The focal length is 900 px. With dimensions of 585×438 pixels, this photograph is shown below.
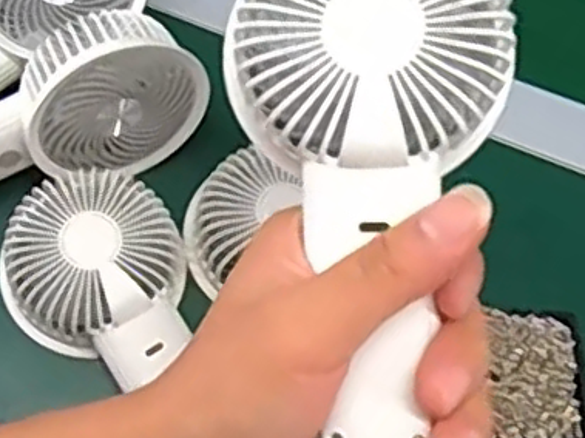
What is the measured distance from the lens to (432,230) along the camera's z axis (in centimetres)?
25.1

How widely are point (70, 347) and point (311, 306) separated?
195mm

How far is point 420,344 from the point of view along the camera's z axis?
0.268 m

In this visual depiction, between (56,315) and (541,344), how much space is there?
0.735 feet

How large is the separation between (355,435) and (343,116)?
0.092 meters

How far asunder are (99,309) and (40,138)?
0.084 metres

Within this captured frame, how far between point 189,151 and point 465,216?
23.4 centimetres

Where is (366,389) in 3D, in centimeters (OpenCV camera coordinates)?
(2.0, 4.9, 26.7)

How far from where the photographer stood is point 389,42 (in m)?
0.261

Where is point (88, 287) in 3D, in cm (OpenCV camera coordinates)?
(-9.2, 3.1, 39.8)

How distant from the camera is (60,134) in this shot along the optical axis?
1.341 feet

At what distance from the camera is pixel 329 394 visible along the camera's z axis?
0.857 ft

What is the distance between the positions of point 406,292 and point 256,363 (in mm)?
45

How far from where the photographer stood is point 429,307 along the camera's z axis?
270 millimetres

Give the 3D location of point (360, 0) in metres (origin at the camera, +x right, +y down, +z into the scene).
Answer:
(0.019, -0.063, 0.260)

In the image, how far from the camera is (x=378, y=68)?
0.856ft

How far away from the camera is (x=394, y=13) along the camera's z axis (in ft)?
0.854

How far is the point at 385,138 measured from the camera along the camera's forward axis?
26.4 centimetres
